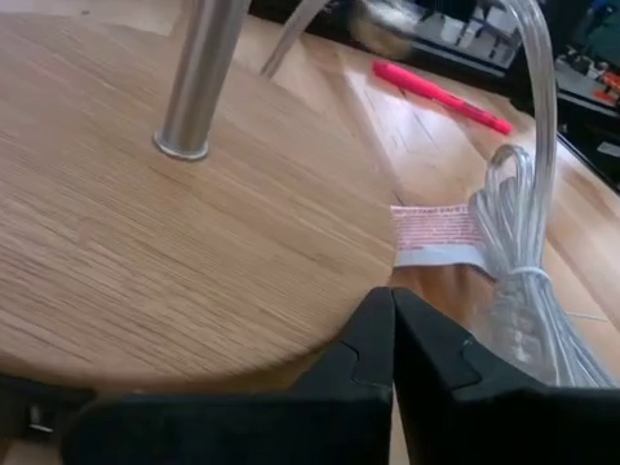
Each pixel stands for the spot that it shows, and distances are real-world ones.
The segment joining pixel [415, 337] and pixel [154, 446] has a length of 50 mm.
Of pixel [494, 367] and pixel [178, 410], the one farther from the camera is pixel [494, 367].
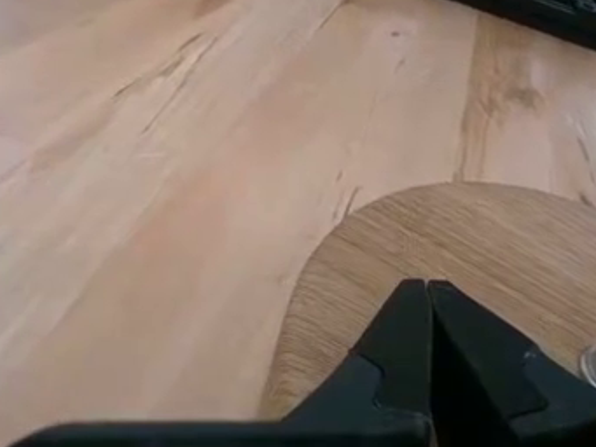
The segment joining pixel [427, 369] and pixel [471, 376] has a length of 6 mm.
Of pixel [584, 20] and pixel [448, 295], the one farther from the camera is pixel [584, 20].
